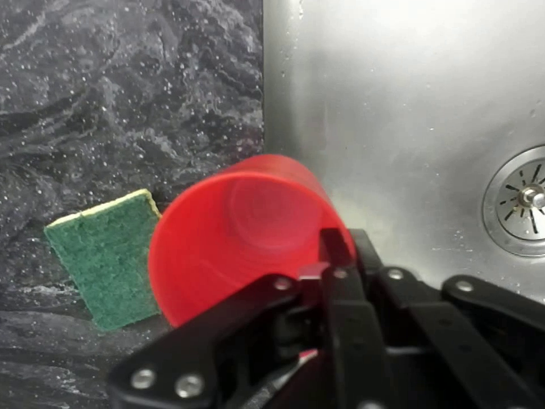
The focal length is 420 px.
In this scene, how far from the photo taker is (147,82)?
0.782 feet

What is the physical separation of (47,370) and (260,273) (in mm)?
212

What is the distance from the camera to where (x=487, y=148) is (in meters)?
0.385

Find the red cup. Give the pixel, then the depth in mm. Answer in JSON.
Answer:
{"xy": [249, 226], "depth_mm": 234}

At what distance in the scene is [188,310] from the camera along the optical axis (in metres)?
0.167

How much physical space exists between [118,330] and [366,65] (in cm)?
29.5

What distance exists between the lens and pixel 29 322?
0.989 ft

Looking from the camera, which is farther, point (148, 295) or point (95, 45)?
point (148, 295)

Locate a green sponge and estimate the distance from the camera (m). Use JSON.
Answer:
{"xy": [107, 261], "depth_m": 0.264}

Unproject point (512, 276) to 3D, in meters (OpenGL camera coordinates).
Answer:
(0.245, -0.074, -0.425)

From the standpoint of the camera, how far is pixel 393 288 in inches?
4.74

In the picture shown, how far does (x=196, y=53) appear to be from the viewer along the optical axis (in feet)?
0.763

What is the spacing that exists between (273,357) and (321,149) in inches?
11.57

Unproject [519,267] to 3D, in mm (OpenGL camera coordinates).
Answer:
(249, -63, -422)

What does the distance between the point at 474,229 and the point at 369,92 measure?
173 mm

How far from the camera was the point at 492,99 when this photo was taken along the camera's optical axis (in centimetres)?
37.0

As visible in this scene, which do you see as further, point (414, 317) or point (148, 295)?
point (148, 295)

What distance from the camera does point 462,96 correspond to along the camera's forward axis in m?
0.371

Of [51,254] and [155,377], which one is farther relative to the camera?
[51,254]
